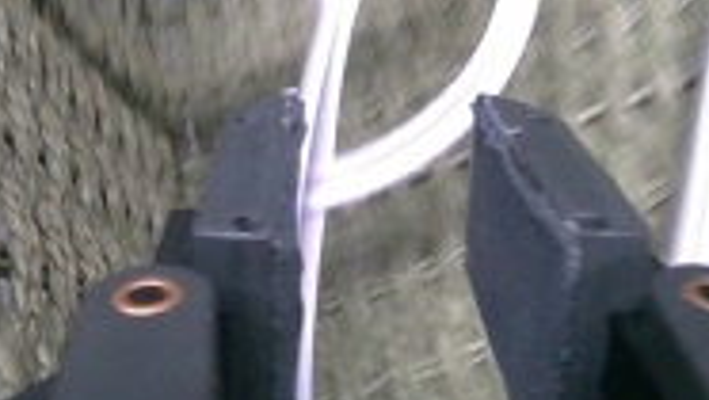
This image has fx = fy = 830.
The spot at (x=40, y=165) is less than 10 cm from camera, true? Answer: no
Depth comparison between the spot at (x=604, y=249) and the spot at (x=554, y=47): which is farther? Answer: the spot at (x=554, y=47)
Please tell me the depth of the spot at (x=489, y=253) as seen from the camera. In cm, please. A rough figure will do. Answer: about 10 cm
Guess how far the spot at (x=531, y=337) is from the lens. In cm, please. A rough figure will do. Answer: about 9 cm
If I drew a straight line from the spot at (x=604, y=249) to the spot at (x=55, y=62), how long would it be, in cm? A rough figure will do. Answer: about 14 cm
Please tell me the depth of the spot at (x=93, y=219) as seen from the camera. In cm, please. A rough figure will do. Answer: about 17 cm
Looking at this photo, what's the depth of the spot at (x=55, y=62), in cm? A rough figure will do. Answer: about 18 cm
